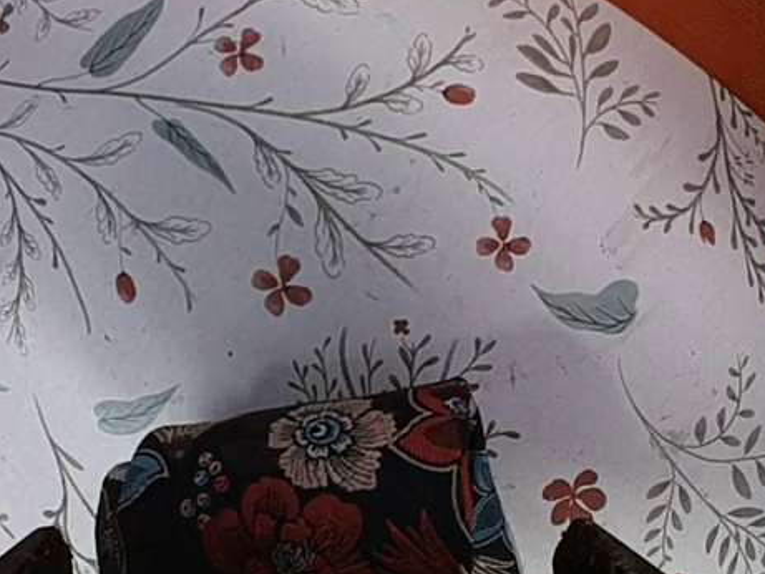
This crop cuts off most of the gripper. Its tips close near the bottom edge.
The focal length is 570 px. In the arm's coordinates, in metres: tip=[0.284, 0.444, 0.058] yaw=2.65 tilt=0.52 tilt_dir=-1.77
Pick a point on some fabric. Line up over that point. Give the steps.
Fabric: pixel (327, 535)
Going straight down, the gripper lands at: (313, 559)
Error right in the image ≈ 0.004 m
Error up in the image ≈ 0.010 m
Image right, in the arm's axes = (cos(yaw), sin(yaw)) = (cos(2.65), sin(2.65)) = (-0.882, 0.472)
Image up, in the arm's axes = (-sin(yaw), cos(yaw)) = (-0.472, -0.882)
Move = error right × image right + error up × image up = 0.004 × (-0.882, 0.472) + 0.010 × (-0.472, -0.882) = (-0.008, -0.007) m
Target = tip + move = (0.284, 0.444) + (-0.008, -0.007) = (0.276, 0.437) m
Distance to move = √((-0.008)² + (-0.007)²) = 0.011 m
Already lined up (within 0.02 m)? 0.011 < 0.02, so yes
